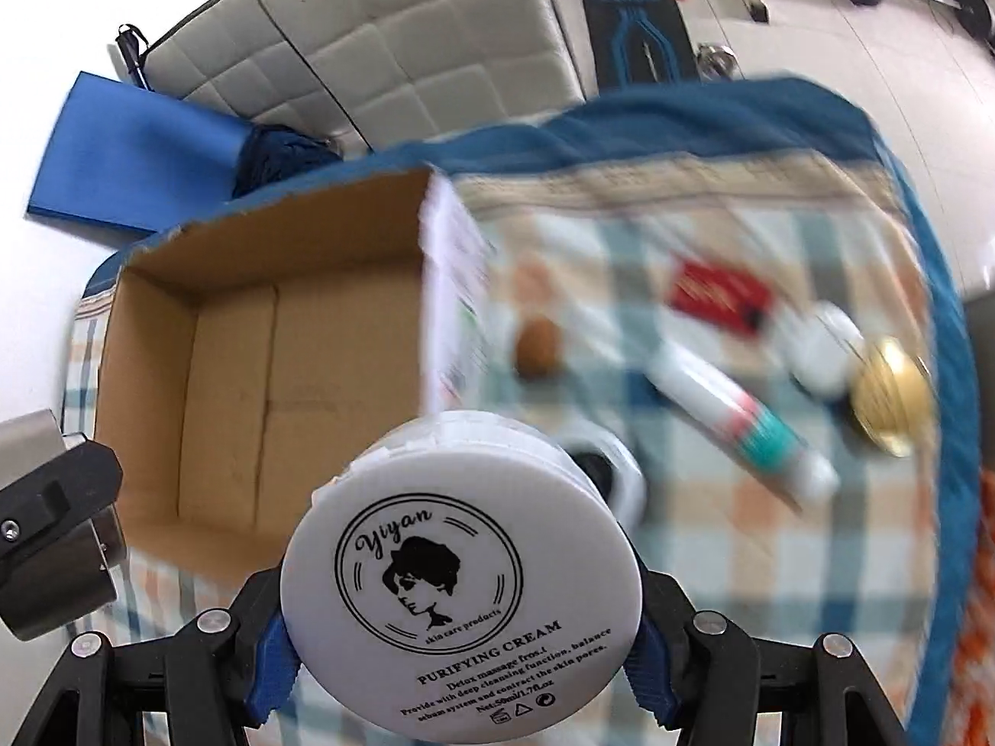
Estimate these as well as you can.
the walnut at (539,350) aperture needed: 3.0 centimeters.
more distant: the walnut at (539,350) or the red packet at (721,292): The walnut.
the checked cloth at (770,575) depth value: 21.9 centimeters.
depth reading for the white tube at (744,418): 22.8 centimeters.
